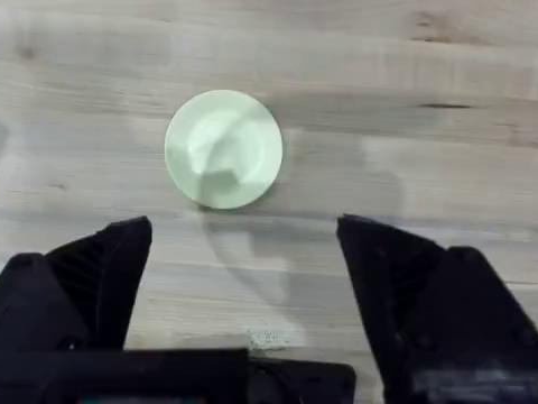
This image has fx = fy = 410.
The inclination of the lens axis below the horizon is 80°.
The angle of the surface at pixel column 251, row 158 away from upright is 86°.
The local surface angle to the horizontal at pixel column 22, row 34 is 0°.
